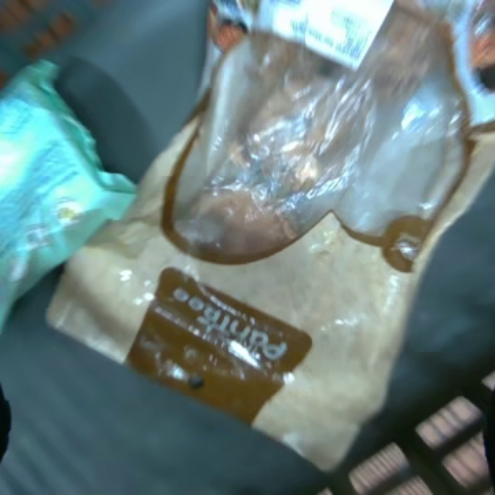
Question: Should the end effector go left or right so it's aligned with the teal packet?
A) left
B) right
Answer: A) left

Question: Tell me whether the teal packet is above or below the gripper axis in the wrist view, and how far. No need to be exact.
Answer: 7 mm up.

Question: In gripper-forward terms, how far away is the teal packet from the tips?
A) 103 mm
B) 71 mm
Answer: A) 103 mm

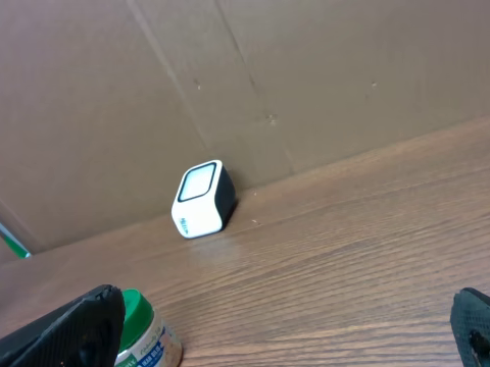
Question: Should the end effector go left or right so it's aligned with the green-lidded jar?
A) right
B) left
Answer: B) left

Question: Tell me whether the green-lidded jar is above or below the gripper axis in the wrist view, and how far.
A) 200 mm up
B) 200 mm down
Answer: B) 200 mm down

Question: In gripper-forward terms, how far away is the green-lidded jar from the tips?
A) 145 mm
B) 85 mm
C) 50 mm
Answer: A) 145 mm

